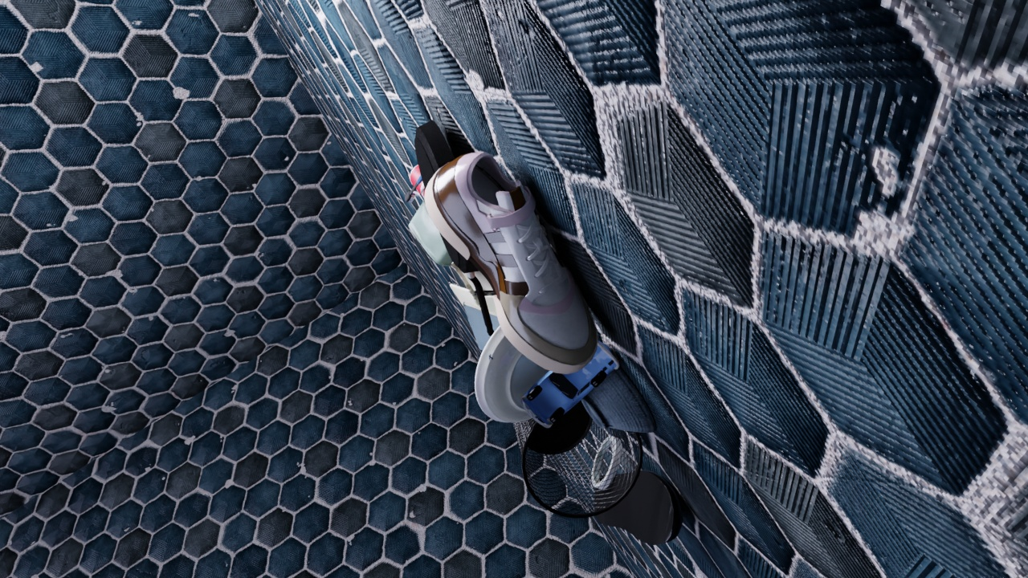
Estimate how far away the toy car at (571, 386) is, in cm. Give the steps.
Edge pixels: (531, 414), (609, 350)
Actual size across the view ≈ 13.4 cm
Size in the image = √((609 − 531)² + (414 − 350)²) = 101 px
Focal length ≈ 740 px
Depth = focal length × actual size ÷ size in the image = 740 × 13.4 ÷ 101 = 98.2 cm
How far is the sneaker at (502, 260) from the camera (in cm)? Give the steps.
Edge pixels: (450, 161), (582, 367)
Actual size across the view ≈ 28.4 cm
Size in the image = √((582 − 450)² + (367 − 161)²) = 245 px
Depth = focal length × actual size ÷ size in the image = 740 × 28.4 ÷ 245 = 85.8 cm
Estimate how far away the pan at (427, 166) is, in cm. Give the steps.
Edge pixels: (445, 134), (487, 333)
Actual size across the view ≈ 30.4 cm
Size in the image = √((487 − 445)² + (333 − 134)²) = 203 px
Depth = focal length × actual size ÷ size in the image = 740 × 30.4 ÷ 203 = 110.8 cm
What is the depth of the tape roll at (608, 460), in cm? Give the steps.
Edge pixels: (614, 436), (596, 489)
Actual size across the view ≈ 9.7 cm
Size in the image = √((614 − 596)² + (489 − 436)²) = 56 px
Depth = focal length × actual size ÷ size in the image = 740 × 9.7 ÷ 56 = 128.2 cm
